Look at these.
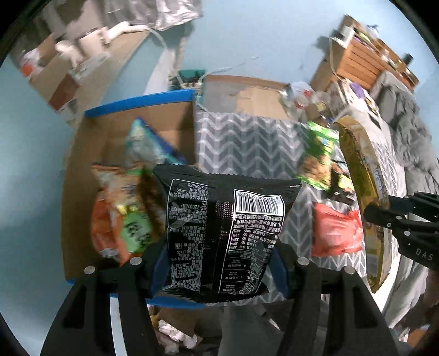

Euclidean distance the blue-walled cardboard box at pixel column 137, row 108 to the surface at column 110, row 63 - 37 cm.
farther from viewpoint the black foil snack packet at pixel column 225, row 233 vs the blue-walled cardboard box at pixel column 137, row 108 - The blue-walled cardboard box.
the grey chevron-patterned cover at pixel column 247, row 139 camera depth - 33 cm.
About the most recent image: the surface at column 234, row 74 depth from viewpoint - 121 cm.
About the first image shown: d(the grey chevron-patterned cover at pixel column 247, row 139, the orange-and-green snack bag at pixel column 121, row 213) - 27 cm.
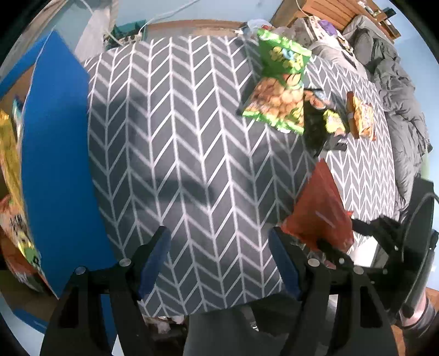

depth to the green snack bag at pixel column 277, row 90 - 15 cm.
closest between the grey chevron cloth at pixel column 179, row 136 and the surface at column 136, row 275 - The surface at column 136, row 275.
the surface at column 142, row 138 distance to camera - 16 cm.
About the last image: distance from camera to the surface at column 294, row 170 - 20 cm.
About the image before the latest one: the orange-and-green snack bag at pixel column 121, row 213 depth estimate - 19 cm.
